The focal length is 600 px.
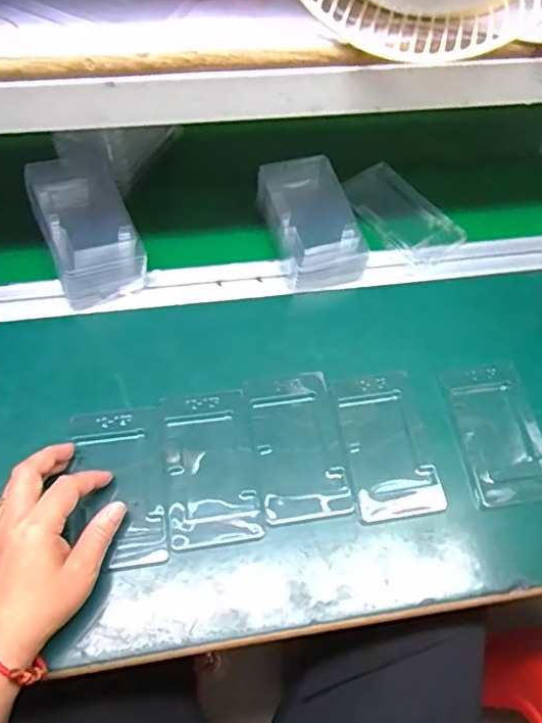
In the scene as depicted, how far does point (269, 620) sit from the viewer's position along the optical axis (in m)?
0.451

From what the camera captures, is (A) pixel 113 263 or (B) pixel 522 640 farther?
(B) pixel 522 640

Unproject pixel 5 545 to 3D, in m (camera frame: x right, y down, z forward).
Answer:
(-0.180, 0.125, 0.413)

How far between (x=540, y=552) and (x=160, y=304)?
40.3 cm

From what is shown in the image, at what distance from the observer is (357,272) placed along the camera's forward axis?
1.940ft

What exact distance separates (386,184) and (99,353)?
0.358 metres

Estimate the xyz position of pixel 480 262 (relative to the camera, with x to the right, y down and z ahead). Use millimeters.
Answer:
(216, -101, 618)

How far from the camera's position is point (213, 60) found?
1.328 ft

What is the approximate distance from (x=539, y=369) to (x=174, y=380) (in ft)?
1.104

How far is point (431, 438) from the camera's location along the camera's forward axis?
52.1 centimetres

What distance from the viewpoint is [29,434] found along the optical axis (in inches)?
19.68

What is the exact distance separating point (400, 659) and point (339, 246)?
38.0cm

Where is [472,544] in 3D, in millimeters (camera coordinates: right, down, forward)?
(163, 148, 486)

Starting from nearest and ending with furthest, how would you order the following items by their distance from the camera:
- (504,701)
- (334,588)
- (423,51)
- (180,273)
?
(423,51), (334,588), (180,273), (504,701)

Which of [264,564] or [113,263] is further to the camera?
[113,263]

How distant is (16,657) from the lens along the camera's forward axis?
0.392 metres

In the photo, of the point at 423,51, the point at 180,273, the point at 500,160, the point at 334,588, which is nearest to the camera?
the point at 423,51

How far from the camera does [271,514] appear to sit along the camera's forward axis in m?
0.487

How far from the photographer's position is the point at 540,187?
102.1 centimetres

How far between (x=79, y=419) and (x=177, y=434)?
0.083 meters

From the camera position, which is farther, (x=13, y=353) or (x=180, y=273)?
(x=180, y=273)

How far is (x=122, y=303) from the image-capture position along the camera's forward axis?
1.902 ft

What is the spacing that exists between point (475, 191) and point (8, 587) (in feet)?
3.151
